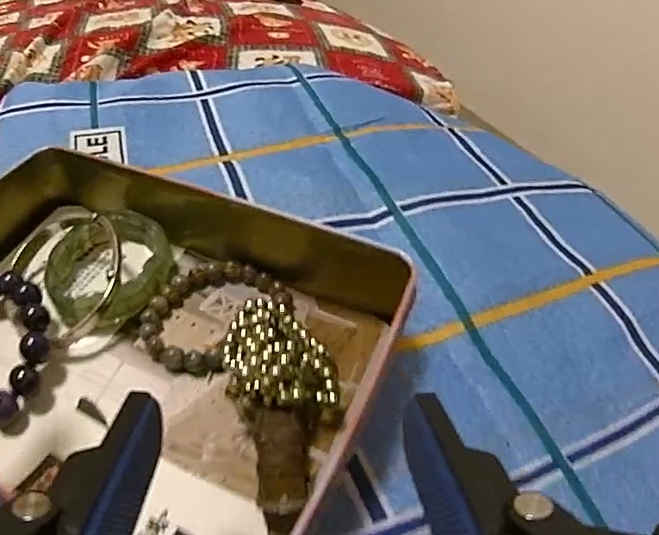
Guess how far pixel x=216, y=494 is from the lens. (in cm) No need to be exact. 17 cm, roughly.
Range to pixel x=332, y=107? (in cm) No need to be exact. About 36 cm from the camera.
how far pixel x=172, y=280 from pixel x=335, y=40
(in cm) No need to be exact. The distance is about 41 cm.
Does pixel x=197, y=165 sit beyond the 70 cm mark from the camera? nope
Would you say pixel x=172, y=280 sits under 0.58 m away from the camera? yep
